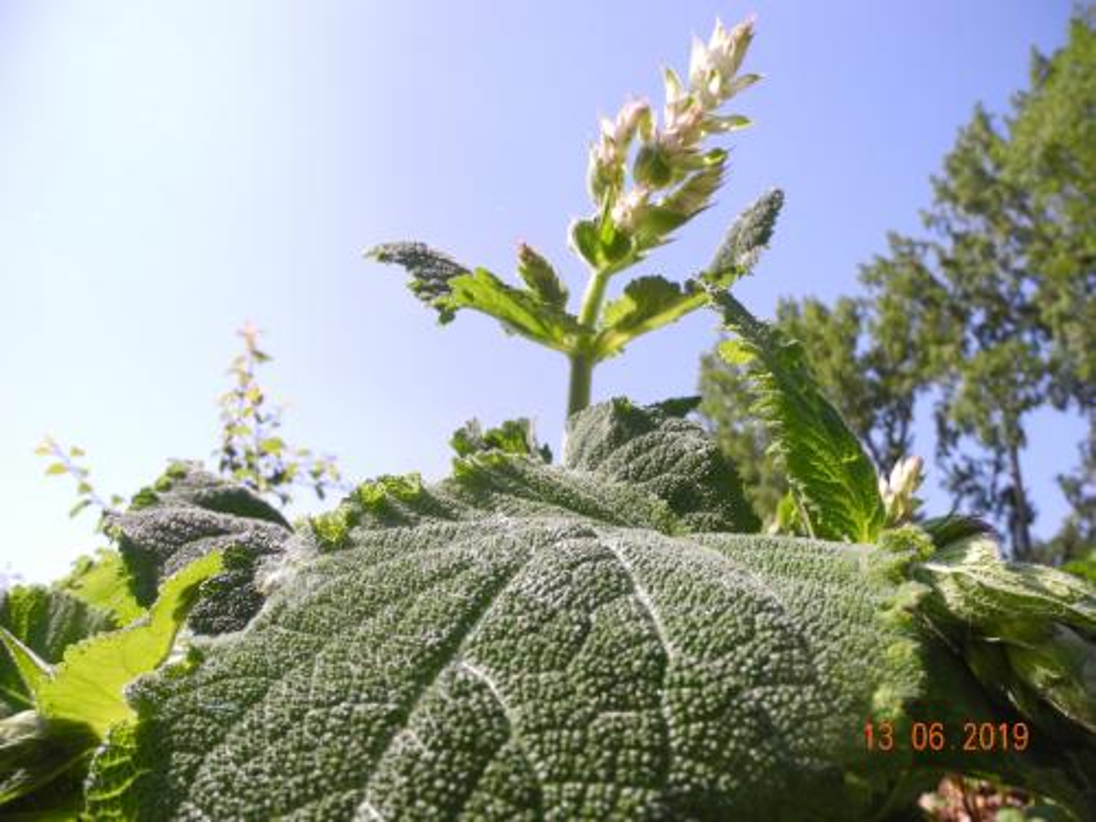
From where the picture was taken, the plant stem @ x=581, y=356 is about 65.9cm away.
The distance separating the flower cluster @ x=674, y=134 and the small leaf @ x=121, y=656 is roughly 32.2cm.
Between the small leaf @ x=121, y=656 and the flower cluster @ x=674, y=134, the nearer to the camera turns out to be the small leaf.
